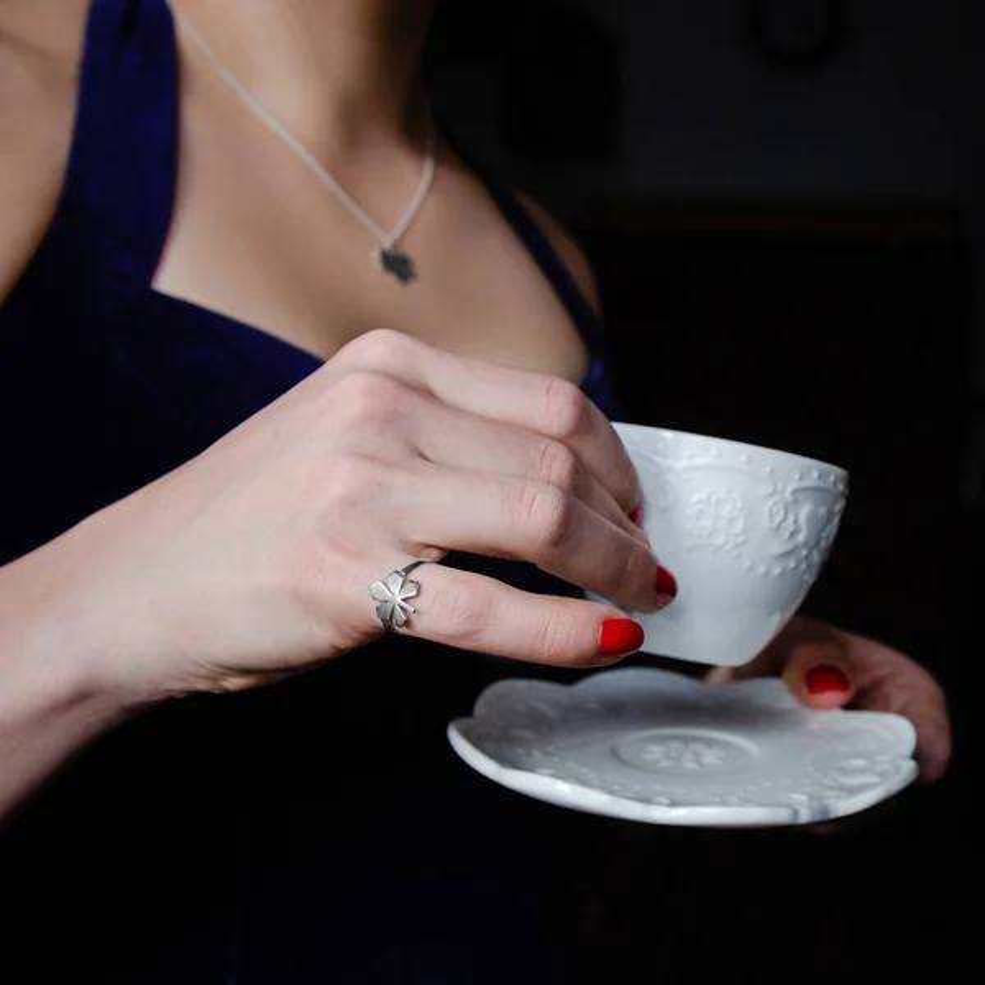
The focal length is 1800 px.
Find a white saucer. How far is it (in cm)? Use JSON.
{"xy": [685, 751], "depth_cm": 56.7}
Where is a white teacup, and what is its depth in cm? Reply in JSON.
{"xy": [731, 539], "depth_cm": 54.4}
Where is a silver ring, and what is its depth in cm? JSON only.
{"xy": [396, 596], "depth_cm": 44.8}
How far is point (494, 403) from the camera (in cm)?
48.0
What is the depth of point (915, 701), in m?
0.681
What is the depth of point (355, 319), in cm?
67.3
